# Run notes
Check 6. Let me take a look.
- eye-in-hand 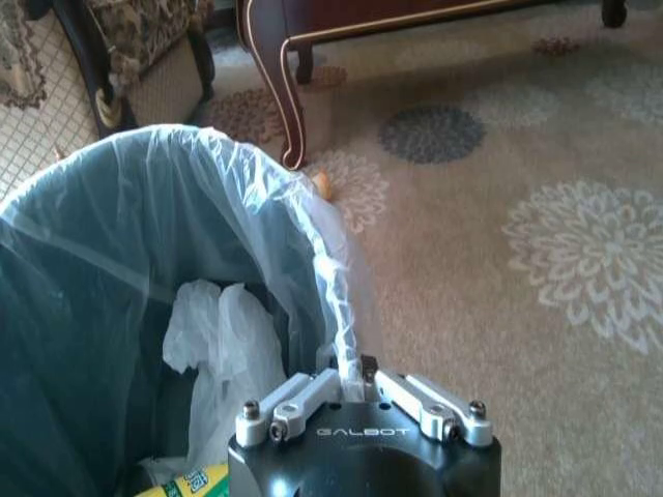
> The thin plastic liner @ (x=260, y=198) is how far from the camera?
Somewhere near 198 mm.
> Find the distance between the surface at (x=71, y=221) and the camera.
Looks like 206 mm.
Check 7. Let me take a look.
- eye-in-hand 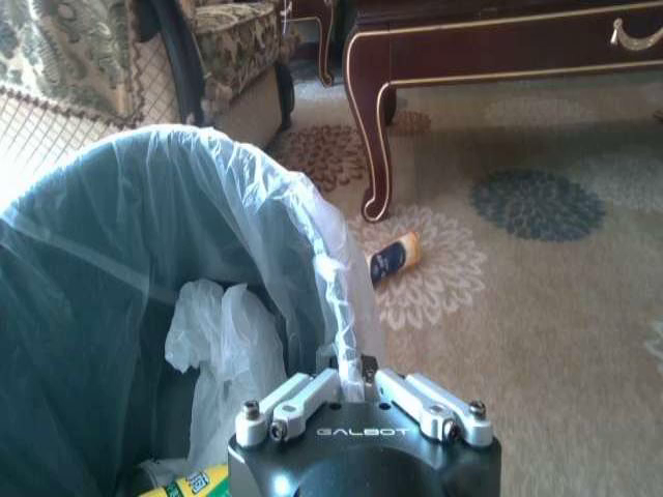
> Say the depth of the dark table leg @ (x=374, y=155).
Estimated at 937 mm.
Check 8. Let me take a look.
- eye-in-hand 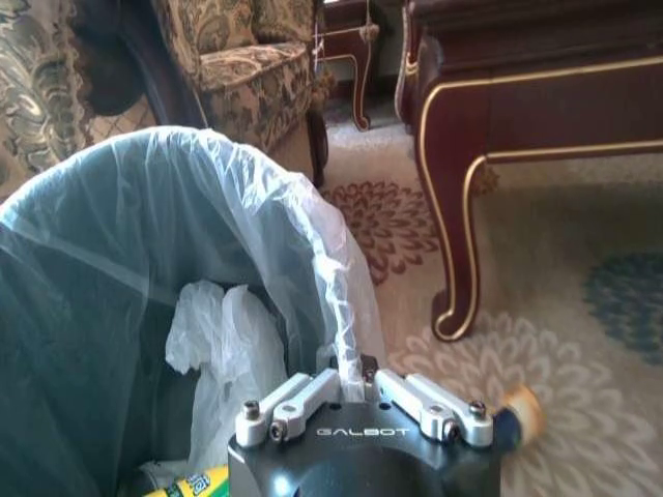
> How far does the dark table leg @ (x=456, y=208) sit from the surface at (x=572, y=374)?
About 316 mm, straight-line.
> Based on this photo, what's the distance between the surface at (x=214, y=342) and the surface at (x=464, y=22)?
I get 466 mm.
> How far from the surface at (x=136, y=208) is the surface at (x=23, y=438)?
126 mm
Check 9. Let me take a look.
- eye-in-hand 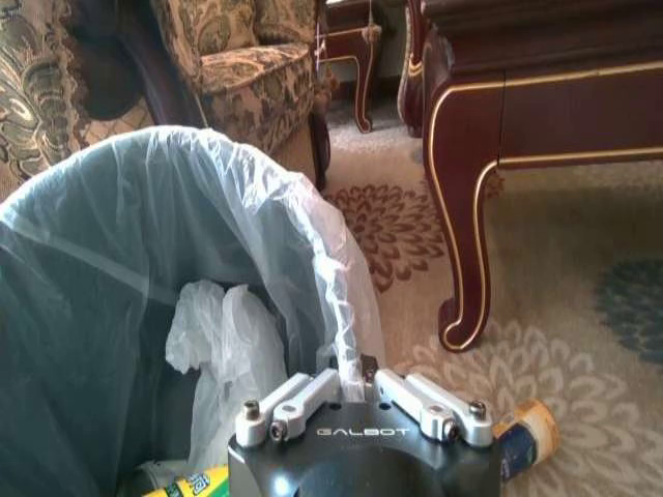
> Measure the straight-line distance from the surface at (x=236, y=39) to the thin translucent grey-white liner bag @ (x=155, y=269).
It comes to 937 mm.
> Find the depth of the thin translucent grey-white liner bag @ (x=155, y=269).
The depth is 261 mm.
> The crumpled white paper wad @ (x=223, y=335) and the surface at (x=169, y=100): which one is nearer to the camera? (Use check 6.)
The nearer one is the crumpled white paper wad @ (x=223, y=335).
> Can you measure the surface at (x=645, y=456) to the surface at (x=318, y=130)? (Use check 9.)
About 1124 mm apart.
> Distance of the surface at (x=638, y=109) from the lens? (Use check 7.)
The camera is 1355 mm from the surface at (x=638, y=109).
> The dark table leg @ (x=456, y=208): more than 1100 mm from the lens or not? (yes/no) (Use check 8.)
no
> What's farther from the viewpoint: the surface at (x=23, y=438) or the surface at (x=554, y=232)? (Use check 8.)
My answer is the surface at (x=554, y=232).
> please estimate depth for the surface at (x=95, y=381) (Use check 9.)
249 mm.
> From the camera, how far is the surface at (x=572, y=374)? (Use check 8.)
Approximately 613 mm.
